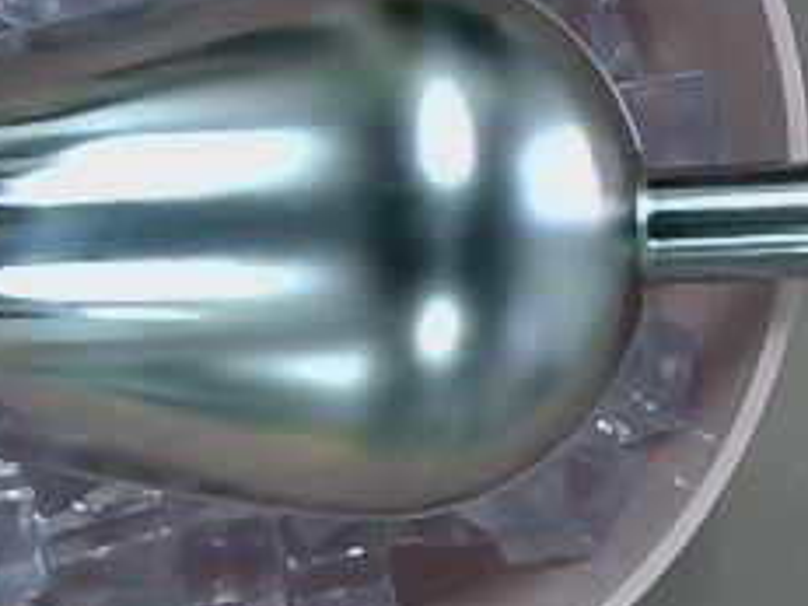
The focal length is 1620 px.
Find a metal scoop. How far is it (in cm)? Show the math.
Pixel: (313, 236)
Edge pixels: (458, 500), (550, 15)
Span in pixels = √((550 - 458)² + (500 - 15)²) = 494 px
Actual span ≈ 8.1 cm
Depth = focal length · actual span / span in pixels = 1620 · 8.1 / 494 = 26.6 cm
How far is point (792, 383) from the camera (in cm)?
36.7
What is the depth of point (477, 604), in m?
0.300
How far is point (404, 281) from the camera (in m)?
0.252
